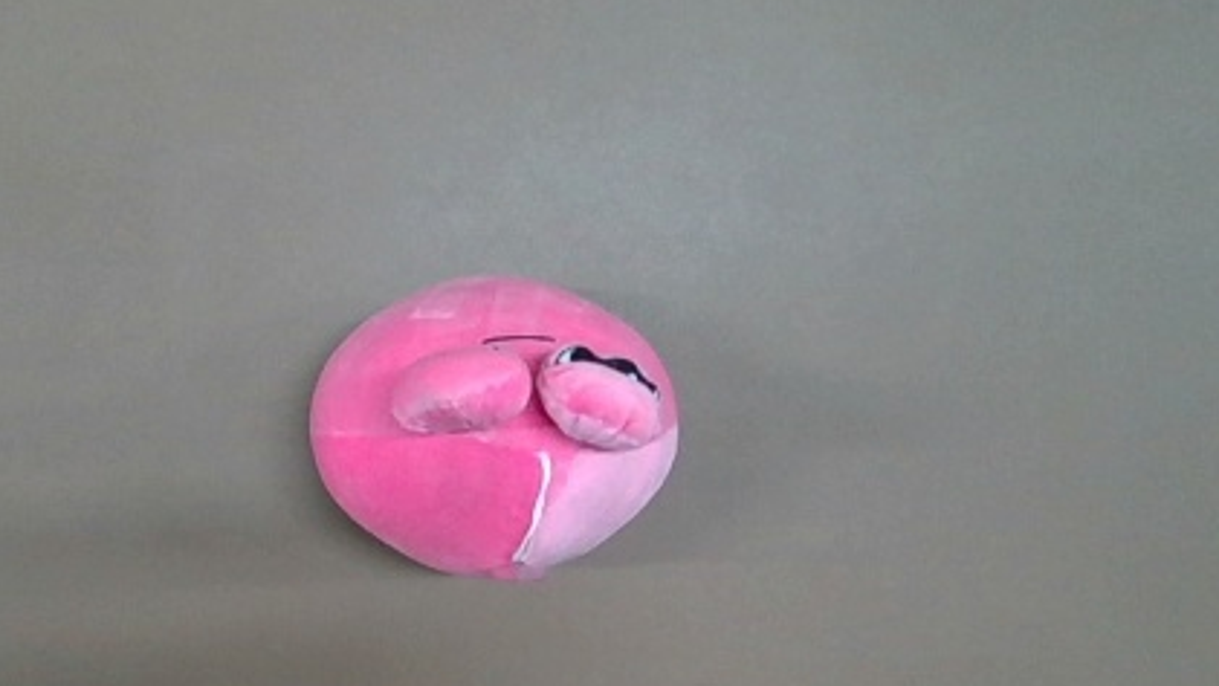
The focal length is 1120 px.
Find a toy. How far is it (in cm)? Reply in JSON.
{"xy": [493, 429], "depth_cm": 50.0}
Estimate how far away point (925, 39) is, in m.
0.62
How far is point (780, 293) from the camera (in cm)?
64.5
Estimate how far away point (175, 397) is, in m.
0.65
